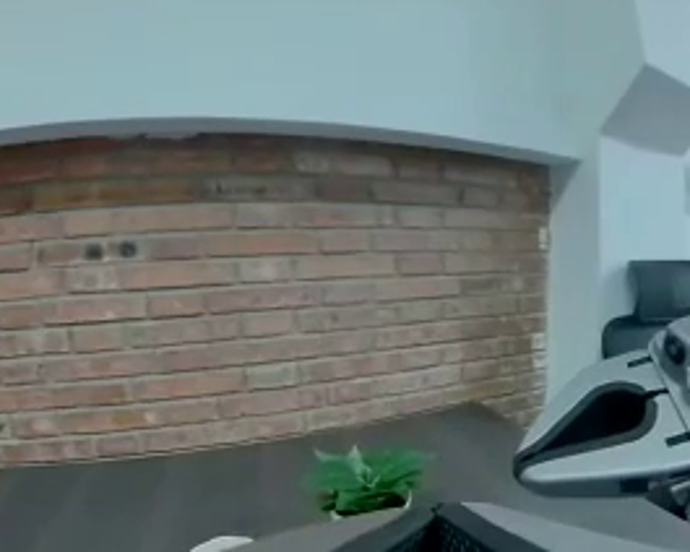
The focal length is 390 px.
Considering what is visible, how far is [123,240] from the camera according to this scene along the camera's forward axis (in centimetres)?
78.1

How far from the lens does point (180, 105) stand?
66.9 cm

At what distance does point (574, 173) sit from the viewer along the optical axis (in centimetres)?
90.5

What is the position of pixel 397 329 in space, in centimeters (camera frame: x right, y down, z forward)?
(12.1, 12.7, 92.4)

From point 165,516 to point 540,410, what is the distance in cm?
100.0

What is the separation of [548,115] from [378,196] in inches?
18.41

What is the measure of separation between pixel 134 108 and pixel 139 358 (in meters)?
0.477

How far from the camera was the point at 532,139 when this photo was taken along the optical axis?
836 millimetres

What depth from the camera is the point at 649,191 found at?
86.0 cm

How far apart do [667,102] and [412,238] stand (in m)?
0.756

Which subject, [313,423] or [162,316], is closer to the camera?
[162,316]

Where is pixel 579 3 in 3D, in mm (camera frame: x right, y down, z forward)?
(575, -745, 807)

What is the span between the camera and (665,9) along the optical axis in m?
0.680

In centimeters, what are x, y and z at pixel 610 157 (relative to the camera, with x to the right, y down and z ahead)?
(65.9, -31.9, 83.3)

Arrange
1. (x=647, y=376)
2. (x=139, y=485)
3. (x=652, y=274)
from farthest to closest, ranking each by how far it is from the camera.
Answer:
(x=652, y=274) > (x=139, y=485) > (x=647, y=376)

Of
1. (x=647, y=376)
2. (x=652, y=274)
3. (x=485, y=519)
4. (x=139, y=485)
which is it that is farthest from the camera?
(x=652, y=274)

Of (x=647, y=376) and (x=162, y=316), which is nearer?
(x=647, y=376)

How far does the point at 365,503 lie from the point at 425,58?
2.701 feet

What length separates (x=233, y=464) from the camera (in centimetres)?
76.4

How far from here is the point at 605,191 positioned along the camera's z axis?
0.833m

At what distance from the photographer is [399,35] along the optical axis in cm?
75.1

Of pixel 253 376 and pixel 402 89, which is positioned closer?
pixel 402 89

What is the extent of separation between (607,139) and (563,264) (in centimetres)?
35.7
